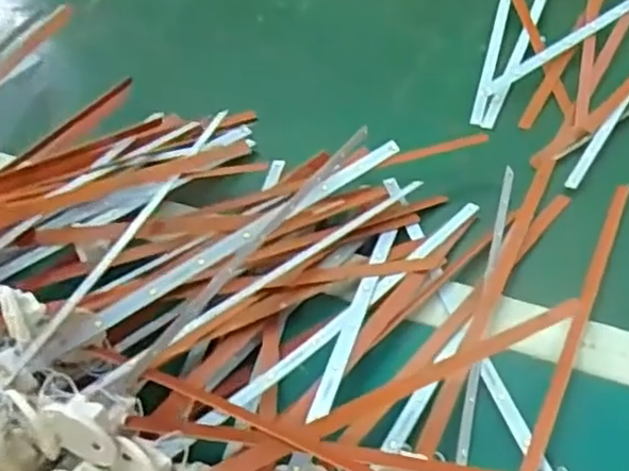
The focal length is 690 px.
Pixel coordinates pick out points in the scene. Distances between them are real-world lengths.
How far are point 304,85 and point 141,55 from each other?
0.16 meters

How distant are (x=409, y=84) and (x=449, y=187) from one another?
14.1 cm

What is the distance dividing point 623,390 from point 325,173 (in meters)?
0.24

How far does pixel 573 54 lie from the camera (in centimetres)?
60.5

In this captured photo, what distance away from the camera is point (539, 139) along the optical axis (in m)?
0.55

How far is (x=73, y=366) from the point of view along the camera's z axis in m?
0.42

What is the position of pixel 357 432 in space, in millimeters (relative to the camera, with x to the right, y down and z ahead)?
(24, 108, 380)

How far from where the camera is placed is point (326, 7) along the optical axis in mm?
740

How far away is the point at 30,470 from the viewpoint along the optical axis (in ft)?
1.22

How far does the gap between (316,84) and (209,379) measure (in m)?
0.33

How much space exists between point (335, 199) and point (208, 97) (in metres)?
0.20

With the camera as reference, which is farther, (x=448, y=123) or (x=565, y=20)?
(x=565, y=20)

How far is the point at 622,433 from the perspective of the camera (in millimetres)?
372

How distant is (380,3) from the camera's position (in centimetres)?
73.1

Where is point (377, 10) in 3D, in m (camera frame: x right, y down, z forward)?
(0.067, -0.232, 0.722)

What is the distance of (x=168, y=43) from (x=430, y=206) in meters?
0.34

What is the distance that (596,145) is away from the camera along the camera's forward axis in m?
0.53

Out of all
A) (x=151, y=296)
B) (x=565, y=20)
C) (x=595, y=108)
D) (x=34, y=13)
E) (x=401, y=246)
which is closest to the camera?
(x=151, y=296)

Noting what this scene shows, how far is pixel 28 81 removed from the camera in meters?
0.69

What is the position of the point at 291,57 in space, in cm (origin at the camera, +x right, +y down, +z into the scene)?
(-1.8, -16.9, 68.5)

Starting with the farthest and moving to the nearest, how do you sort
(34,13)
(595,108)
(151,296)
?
(34,13) > (595,108) > (151,296)

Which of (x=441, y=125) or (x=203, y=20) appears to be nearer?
(x=441, y=125)

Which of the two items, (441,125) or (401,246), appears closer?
(401,246)
